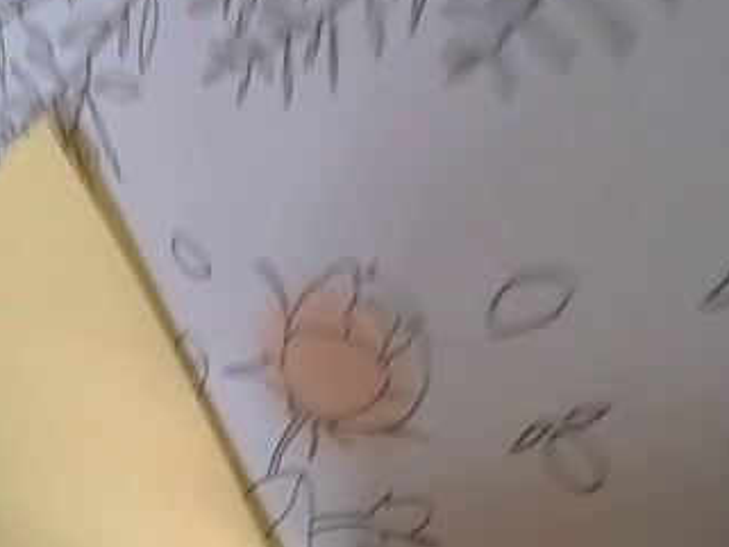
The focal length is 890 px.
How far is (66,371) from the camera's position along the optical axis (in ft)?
0.381

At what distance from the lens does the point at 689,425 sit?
0.067 metres

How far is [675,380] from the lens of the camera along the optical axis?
0.219 feet

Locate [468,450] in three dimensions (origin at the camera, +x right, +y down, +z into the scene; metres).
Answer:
(0.009, 0.016, 0.080)

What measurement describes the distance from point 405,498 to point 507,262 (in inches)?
1.10

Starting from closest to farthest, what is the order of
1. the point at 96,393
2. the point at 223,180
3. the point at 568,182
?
the point at 568,182 < the point at 223,180 < the point at 96,393

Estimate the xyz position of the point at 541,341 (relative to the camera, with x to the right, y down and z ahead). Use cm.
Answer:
(1.4, 0.6, 7.3)

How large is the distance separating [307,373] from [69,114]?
4.2 cm

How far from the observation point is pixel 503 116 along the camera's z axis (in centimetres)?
6.9

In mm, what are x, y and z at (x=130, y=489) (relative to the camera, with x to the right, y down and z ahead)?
(-31, 29, 116)

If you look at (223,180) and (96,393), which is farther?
(96,393)

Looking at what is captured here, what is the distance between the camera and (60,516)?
0.128 meters

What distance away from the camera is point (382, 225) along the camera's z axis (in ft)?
0.259

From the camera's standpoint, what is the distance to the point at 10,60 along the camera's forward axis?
10.5 cm

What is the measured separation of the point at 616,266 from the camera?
6.7 centimetres

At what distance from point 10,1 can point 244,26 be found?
37 millimetres

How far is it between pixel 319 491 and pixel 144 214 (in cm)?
3.6

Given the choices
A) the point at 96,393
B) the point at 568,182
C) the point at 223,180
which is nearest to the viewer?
the point at 568,182

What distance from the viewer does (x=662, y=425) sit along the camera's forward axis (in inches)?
2.70

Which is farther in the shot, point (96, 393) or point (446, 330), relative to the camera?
point (96, 393)

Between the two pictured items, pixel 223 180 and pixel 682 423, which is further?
pixel 223 180

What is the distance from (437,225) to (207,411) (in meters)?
0.040
